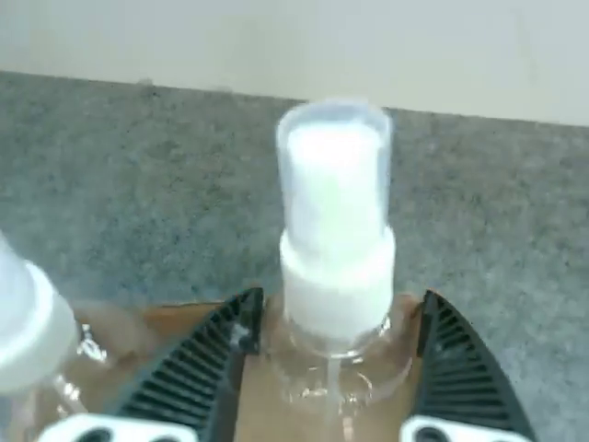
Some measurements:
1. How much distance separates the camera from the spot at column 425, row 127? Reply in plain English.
The spot at column 425, row 127 lies at roughly 27.4 cm from the camera.
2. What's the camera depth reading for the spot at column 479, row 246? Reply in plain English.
The spot at column 479, row 246 sits 21.9 cm from the camera.
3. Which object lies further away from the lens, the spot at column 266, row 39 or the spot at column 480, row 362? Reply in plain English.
When the spot at column 266, row 39 and the spot at column 480, row 362 are compared by camera distance, the farther is the spot at column 266, row 39.
